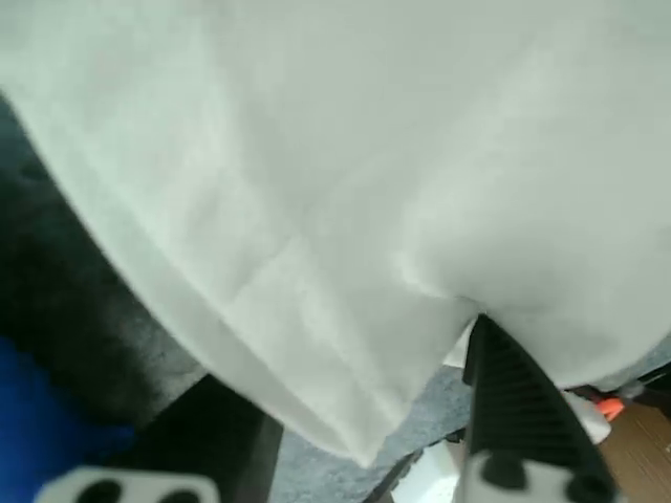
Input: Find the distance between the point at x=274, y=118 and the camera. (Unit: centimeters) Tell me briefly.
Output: Relative to the camera, the point at x=274, y=118 sits at a depth of 7.5 cm.
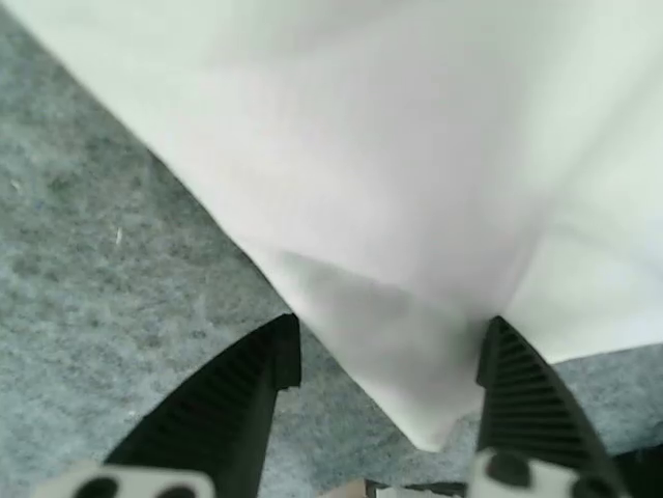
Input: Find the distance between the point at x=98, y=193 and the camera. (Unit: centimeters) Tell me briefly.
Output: Relative to the camera, the point at x=98, y=193 sits at a depth of 10.2 cm.
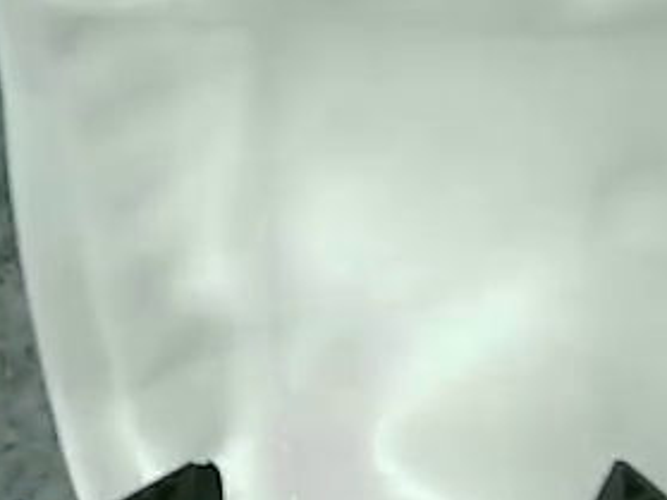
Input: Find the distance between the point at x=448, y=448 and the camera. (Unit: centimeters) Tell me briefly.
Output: Relative to the camera, the point at x=448, y=448 sits at a depth of 15.7 cm.
